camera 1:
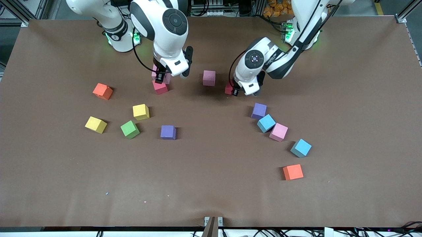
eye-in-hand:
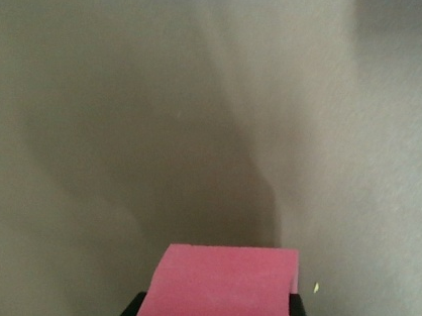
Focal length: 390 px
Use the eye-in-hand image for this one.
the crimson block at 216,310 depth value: 5.3 inches.
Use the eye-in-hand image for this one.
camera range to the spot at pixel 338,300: 7.9 inches.
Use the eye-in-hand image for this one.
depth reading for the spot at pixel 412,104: 6.6 inches.
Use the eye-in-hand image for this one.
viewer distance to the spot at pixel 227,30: 7.0 inches.
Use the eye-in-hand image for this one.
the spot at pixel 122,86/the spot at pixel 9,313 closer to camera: The spot at pixel 122,86.
